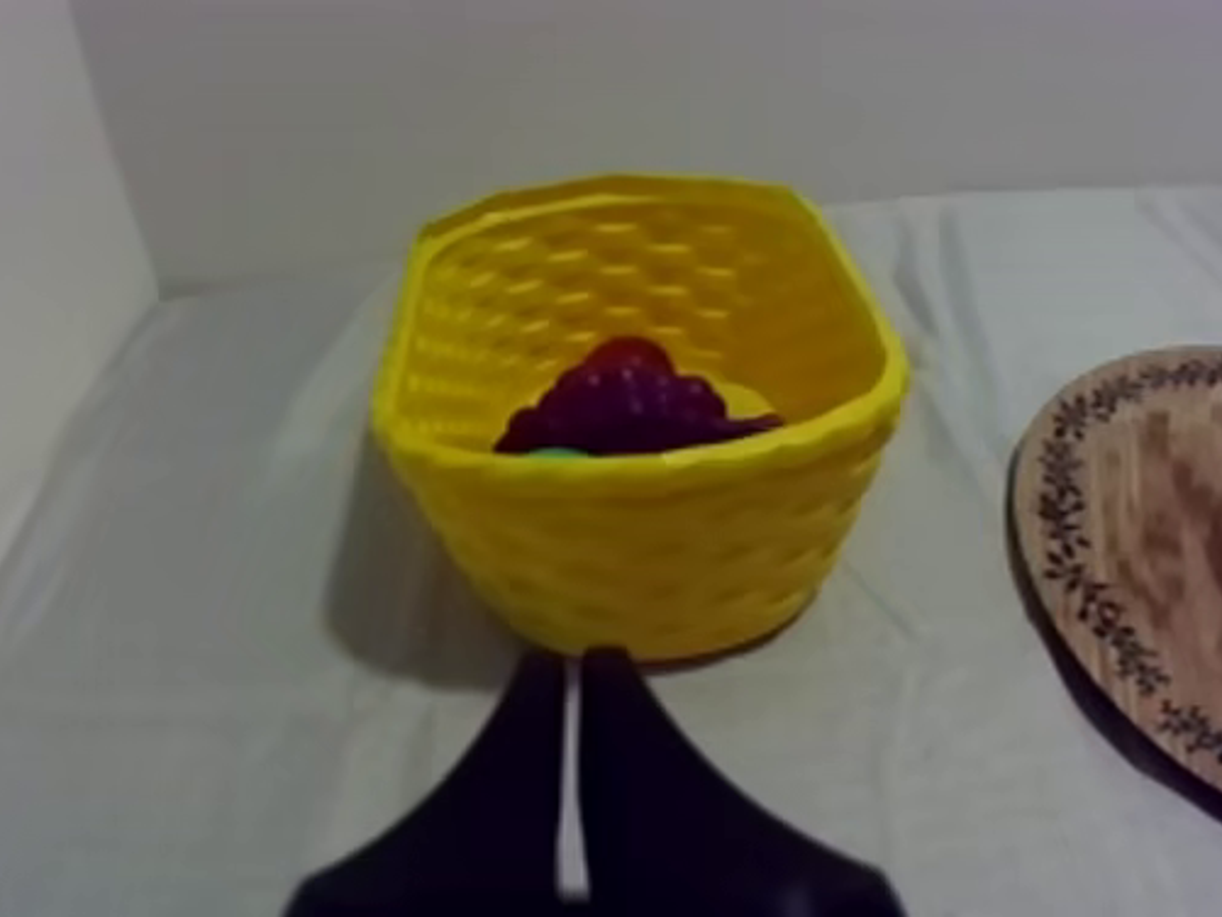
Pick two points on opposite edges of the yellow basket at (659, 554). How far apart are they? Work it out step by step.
Real size ≈ 17.9 cm
Edges: (373, 409), (893, 426)
Size in the image = √((893 − 373)² + (426 − 409)²) = 520 px
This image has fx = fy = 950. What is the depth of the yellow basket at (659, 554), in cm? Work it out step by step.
Depth = focal length × real size ÷ size in the image = 950 × 17.9 ÷ 520 = 32.7 cm
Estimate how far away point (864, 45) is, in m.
0.59
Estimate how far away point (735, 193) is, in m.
0.45
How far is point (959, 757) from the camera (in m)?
0.30
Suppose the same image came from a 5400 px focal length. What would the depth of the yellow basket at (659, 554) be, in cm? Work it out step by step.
Depth = focal length × real size ÷ size in the image = 5400 × 17.9 ÷ 520 = 185.9 cm
